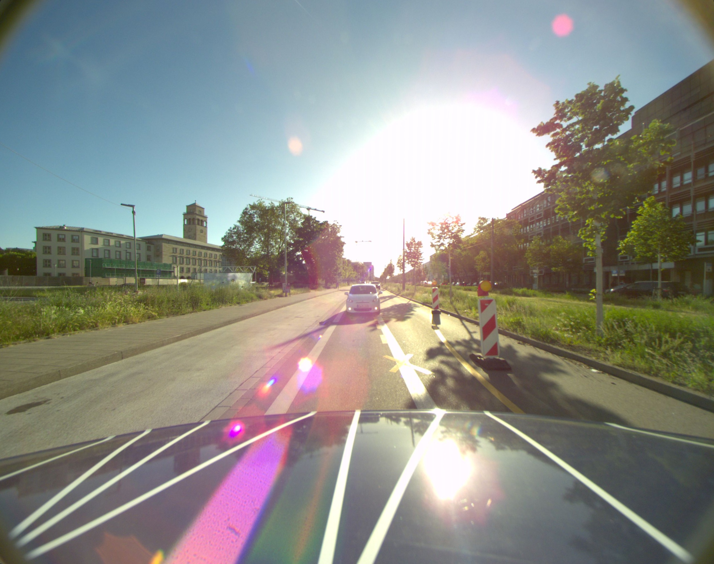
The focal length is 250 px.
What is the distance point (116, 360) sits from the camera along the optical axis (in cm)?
488

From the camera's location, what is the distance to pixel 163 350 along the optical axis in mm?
5923

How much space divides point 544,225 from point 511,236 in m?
6.27

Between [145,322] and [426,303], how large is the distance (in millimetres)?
13705

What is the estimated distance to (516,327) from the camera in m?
7.34

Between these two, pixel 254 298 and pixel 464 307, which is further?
pixel 254 298

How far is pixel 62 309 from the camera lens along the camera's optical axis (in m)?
8.41

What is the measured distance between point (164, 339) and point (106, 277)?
93.3 meters

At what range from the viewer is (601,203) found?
5645 mm

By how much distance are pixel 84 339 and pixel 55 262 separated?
4494 inches

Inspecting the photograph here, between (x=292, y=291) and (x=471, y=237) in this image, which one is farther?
(x=471, y=237)

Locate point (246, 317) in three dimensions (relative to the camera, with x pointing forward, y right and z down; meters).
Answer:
(10.56, -4.72, 1.38)

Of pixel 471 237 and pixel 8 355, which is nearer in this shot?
pixel 8 355

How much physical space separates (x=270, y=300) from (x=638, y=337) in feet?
60.0

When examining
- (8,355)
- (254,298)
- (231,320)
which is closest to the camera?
(8,355)

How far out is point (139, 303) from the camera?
30.2 feet

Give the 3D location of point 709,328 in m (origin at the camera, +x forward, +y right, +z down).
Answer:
(4.99, 6.99, 0.88)

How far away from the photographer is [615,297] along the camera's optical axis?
54.4 ft

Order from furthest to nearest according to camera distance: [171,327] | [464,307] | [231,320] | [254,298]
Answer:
[254,298]
[464,307]
[231,320]
[171,327]

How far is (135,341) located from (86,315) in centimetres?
265

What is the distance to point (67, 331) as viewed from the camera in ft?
20.6

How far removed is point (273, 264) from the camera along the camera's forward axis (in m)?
69.0

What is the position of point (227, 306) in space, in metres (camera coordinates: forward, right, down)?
(14.13, -7.38, 1.20)
